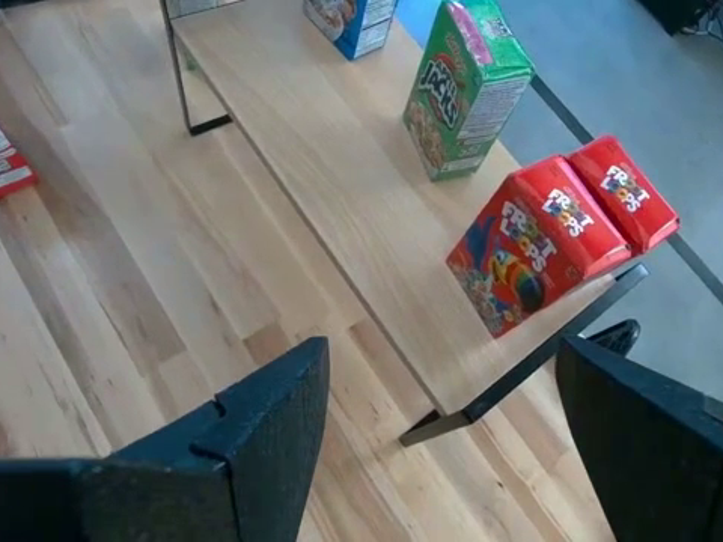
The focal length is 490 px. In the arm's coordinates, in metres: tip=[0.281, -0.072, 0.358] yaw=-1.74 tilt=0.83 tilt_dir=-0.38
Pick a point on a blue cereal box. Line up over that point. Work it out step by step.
Blue cereal box: at (348, 30)
Going straight down, the gripper lands at: (324, 468)
Gap right in the image ≈ -0.018 m (as if seen from straight overhead; perspective puts the point's pixel right of the landing spot)
Gap up in the image ≈ 0.342 m
Image right, in the arm's axes = (cos(yaw), sin(yaw)) = (cos(-1.74), sin(-1.74)) = (-0.168, -0.986)
Image up, in the arm's axes = (-sin(yaw), cos(yaw)) = (0.986, -0.168)
Move = gap right · image right + gap up · image up = -0.018 · (-0.168, -0.986) + 0.342 · (0.986, -0.168) = (0.340, -0.040) m
New position = tip + move = (0.281, -0.072) + (0.340, -0.040) = (0.621, -0.112) m
Distance to move = √(0.340² + (-0.040)²) = 0.342 m
Lined up before the move (within 0.02 m)? 0.342 ≥ 0.02, so no
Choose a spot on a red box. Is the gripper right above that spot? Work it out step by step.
Red box: at (541, 241)
Going straight down, the gripper lands at: (324, 468)
Gap right in the image ≈ 0.099 m
Gap up in the image ≈ 0.108 m
Image right, in the arm's axes = (cos(yaw), sin(yaw)) = (cos(-1.74), sin(-1.74)) = (-0.168, -0.986)
Image up, in the arm's axes = (-sin(yaw), cos(yaw)) = (0.986, -0.168)
Move = gap right · image right + gap up · image up = 0.099 · (-0.168, -0.986) + 0.108 · (0.986, -0.168) = (0.090, -0.116) m
New position = tip + move = (0.281, -0.072) + (0.090, -0.116) = (0.371, -0.188) m
Distance to move = √(0.090² + (-0.116)²) = 0.147 m
Lined up (within 0.02 m)? 0.147 ≥ 0.02, so no
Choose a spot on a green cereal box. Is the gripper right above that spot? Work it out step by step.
Green cereal box: at (475, 74)
Going straight down, the gripper lands at: (324, 468)
Gap right in the image ≈ 0.062 m
Gap up in the image ≈ 0.223 m
Image right, in the arm's axes = (cos(yaw), sin(yaw)) = (cos(-1.74), sin(-1.74)) = (-0.168, -0.986)
Image up, in the arm's axes = (-sin(yaw), cos(yaw)) = (0.986, -0.168)
Move = gap right · image right + gap up · image up = 0.062 · (-0.168, -0.986) + 0.223 · (0.986, -0.168) = (0.209, -0.099) m
New position = tip + move = (0.281, -0.072) + (0.209, -0.099) = (0.490, -0.171) m
Distance to move = √(0.209² + (-0.099)²) = 0.231 m
Lined up (within 0.02 m)? 0.231 ≥ 0.02, so no
